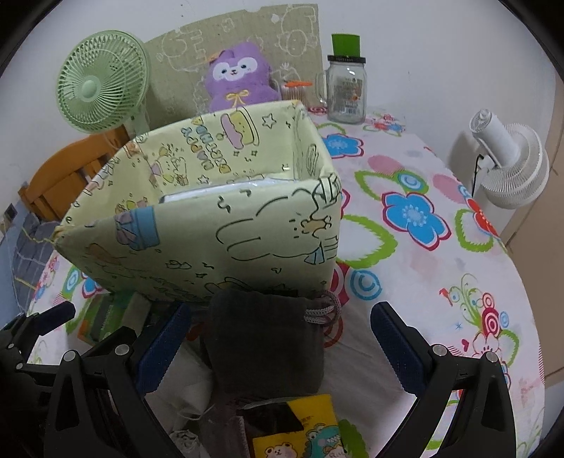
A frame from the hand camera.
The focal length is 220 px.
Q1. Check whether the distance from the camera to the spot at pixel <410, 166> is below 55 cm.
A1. Yes.

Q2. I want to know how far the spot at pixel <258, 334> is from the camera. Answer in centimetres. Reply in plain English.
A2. The depth of the spot at pixel <258, 334> is 10.8 cm.

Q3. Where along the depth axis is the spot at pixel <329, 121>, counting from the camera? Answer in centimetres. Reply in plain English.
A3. The image puts the spot at pixel <329, 121> at a depth of 37.7 cm.

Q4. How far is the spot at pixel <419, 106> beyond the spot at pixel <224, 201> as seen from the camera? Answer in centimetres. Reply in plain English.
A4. Along the viewing axis, the spot at pixel <419, 106> lies beyond the spot at pixel <224, 201> by 33.3 cm.

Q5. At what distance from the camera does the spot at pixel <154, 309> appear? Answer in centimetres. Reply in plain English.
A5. The spot at pixel <154, 309> appears at a camera distance of 15.5 cm.

